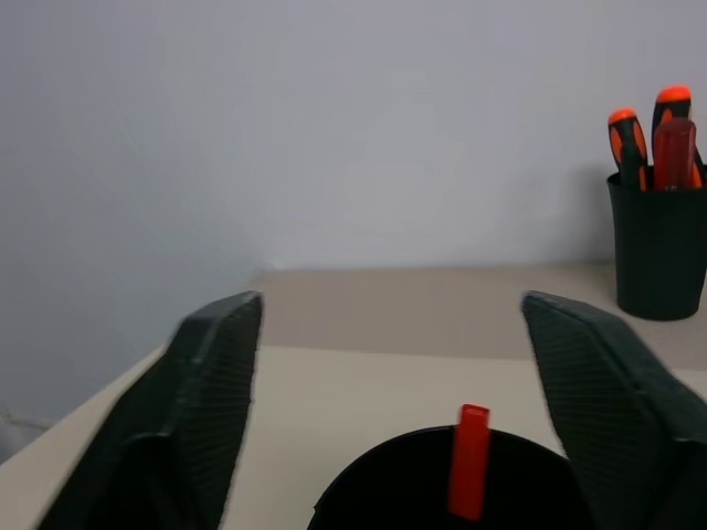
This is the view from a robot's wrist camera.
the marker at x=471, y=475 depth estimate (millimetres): 153
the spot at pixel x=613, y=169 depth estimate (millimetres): 453
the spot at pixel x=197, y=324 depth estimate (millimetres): 75
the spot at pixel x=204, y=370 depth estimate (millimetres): 66
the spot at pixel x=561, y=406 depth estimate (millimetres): 83
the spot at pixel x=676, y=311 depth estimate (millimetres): 374
